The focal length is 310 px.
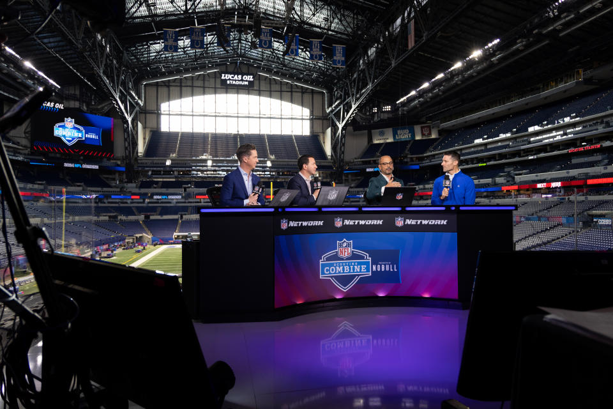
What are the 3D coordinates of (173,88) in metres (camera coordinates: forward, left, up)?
(28.91, 12.61, 10.98)

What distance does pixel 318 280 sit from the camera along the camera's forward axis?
4.05 meters

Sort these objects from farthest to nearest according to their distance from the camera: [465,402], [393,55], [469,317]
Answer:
1. [393,55]
2. [465,402]
3. [469,317]

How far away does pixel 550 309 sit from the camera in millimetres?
619

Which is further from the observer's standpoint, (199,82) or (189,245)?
(199,82)

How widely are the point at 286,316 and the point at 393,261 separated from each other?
1.64 meters

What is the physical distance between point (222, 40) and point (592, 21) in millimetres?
19236

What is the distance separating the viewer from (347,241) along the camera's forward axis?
416 cm

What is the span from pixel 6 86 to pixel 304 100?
22226mm

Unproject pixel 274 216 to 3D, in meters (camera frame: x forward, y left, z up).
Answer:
(3.79, 0.39, -0.15)

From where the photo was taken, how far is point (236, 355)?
280cm

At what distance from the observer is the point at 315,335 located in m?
3.25

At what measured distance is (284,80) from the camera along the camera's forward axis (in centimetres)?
2961

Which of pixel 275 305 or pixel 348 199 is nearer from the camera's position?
pixel 275 305

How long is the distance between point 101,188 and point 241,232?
27.9m

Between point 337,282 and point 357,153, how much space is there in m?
28.9

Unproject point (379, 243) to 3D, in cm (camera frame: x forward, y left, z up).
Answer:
(422, -101, -53)

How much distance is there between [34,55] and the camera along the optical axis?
1709 centimetres

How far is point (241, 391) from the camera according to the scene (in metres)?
2.22

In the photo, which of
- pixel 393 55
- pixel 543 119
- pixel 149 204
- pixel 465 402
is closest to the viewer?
pixel 465 402

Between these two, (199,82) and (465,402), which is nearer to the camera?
(465,402)

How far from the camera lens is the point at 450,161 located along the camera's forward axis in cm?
469

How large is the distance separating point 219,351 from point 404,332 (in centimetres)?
195
